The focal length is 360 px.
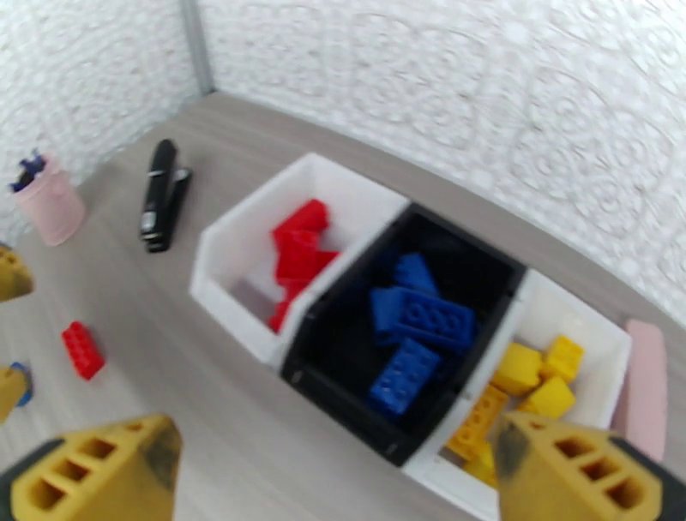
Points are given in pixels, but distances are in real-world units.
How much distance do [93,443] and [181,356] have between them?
0.263 meters

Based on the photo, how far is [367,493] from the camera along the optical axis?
0.237 m

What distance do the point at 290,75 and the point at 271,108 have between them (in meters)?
0.102

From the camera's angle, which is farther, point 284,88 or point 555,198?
point 284,88

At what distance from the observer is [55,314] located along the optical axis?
338 mm

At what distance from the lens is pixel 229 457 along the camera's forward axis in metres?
0.256

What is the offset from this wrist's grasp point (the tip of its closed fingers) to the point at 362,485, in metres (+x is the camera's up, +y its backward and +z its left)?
(-0.124, -0.151, -0.015)

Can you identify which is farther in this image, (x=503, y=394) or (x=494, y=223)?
(x=494, y=223)

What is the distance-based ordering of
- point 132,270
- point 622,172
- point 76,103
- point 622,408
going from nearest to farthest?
point 622,408, point 622,172, point 132,270, point 76,103

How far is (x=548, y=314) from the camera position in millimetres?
266

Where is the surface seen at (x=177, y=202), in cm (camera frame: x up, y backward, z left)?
(8.1, -42.8, 21.2)

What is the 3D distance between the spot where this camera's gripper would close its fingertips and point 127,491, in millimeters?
61

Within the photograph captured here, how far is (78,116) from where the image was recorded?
0.483 meters

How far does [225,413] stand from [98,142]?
1.946ft

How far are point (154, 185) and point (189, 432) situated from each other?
28.9 centimetres

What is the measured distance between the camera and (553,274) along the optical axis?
0.355m

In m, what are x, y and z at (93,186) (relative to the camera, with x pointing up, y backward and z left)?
(0.133, -0.486, 0.420)

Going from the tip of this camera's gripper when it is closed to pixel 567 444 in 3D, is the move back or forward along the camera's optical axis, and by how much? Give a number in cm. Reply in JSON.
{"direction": "back", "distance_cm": 2.1}

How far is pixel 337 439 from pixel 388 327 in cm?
10.1

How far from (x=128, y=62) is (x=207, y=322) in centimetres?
55.8

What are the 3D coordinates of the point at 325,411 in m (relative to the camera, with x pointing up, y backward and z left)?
(-0.110, -0.253, 0.011)

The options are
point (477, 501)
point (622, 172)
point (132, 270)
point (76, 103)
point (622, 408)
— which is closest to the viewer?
point (477, 501)

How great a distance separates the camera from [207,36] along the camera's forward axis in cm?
58.1

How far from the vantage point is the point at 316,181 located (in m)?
0.369

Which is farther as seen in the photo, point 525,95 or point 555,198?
point 555,198

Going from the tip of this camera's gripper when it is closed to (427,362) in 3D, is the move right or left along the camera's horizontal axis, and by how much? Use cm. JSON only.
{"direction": "right", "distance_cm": 6.3}

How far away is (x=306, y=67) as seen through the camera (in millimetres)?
503
